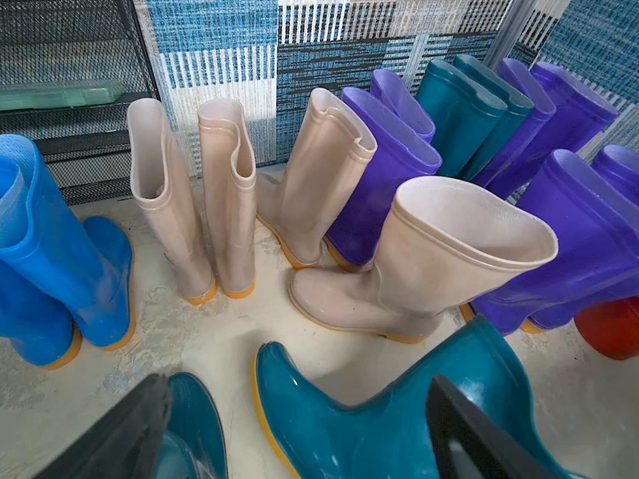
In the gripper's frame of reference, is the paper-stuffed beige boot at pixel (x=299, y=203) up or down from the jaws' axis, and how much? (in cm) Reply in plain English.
The TCP, moving up or down in the gripper's frame to center on the paper-stuffed beige boot at pixel (x=299, y=203), needs to go 10.5 cm down.
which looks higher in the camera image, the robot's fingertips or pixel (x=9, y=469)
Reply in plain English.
The robot's fingertips are higher in the camera image.
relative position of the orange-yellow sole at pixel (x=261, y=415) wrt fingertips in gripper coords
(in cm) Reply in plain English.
To get to the orange-yellow sole at pixel (x=261, y=415): 4.6 cm to the left, 27.7 cm down and 16.3 cm forward.
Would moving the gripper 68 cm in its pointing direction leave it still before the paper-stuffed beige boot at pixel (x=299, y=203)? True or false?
False.
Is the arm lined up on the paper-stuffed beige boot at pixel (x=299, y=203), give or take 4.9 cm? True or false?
False.
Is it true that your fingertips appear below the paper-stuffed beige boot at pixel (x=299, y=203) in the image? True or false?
True.
